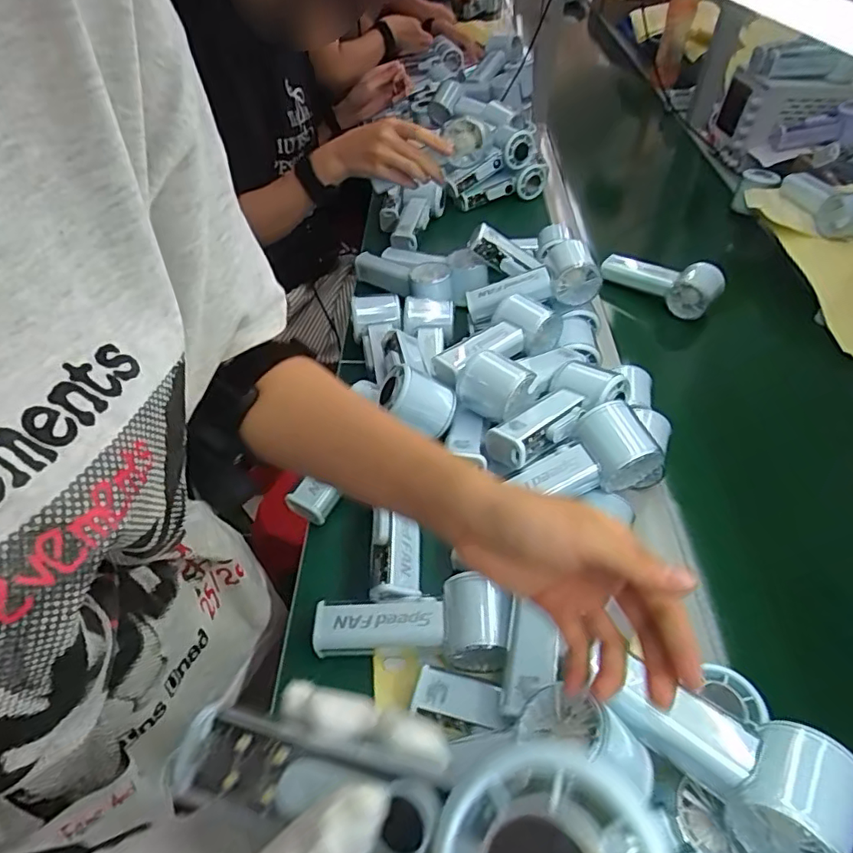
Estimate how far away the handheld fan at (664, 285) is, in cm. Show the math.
Edges: (602, 276), (725, 286)
True size ≈ 17.3 cm
Size in pixels = √((725 - 602)² + (286 - 276)²) = 123 px
Focal length ≈ 560 px
Depth = focal length · true size / size in pixels = 560 · 17.3 / 123 = 78.8 cm
